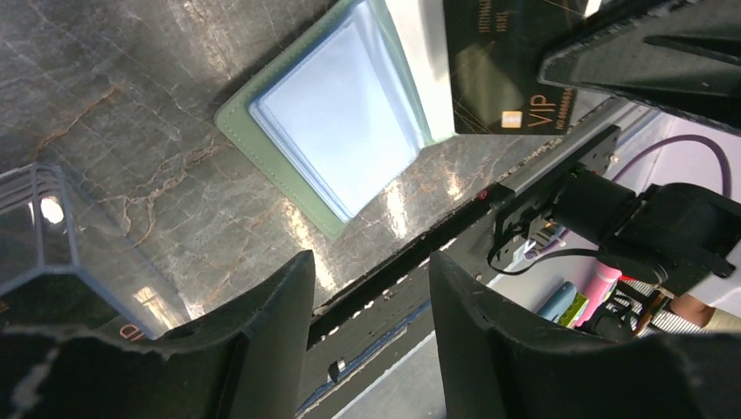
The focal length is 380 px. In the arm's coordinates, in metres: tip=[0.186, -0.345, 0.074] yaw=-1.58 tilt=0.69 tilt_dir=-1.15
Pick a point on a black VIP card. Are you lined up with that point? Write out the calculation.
Black VIP card: pixel (500, 30)
Where the gripper would land if it went straight down: (298, 192)
Error right in the picture ≈ 0.067 m
Error up in the picture ≈ 0.075 m
Picture right, in the arm's axes = (cos(yaw), sin(yaw)) = (cos(-1.58), sin(-1.58)) = (-0.009, -1.000)
Picture up, in the arm's axes = (-sin(yaw), cos(yaw)) = (1.000, -0.009)
Move = error right × picture right + error up × picture up = 0.067 × (-0.009, -1.000) + 0.075 × (1.000, -0.009) = (0.074, -0.068) m
New position = tip + move = (0.186, -0.345) + (0.074, -0.068) = (0.260, -0.413) m
Length of the move = √(0.074² + (-0.068)²) = 0.100 m
Lined up (within 0.02 m)? 0.100 ≥ 0.02, so no
